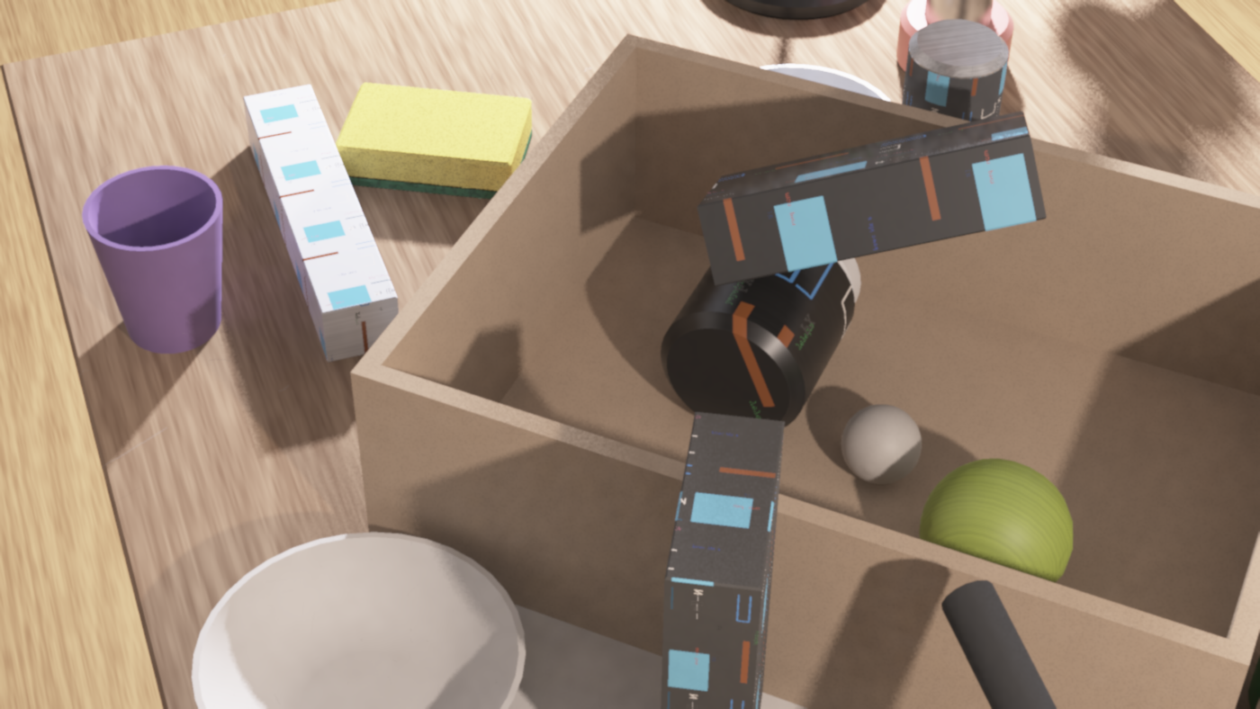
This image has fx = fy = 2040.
far object the spot at pixel column 613, row 483 vs the box at column 320, row 221	the box at column 320, row 221
the ball at column 881, row 444 distance from viewpoint	99.8 cm
camera proximity the spot at pixel column 1247, row 47 vs the spot at pixel column 914, row 699	the spot at pixel column 914, row 699
camera range to the spot at pixel column 795, row 624	89.1 cm
distance between the box at column 320, row 221 and the spot at pixel column 974, row 60	36.4 cm
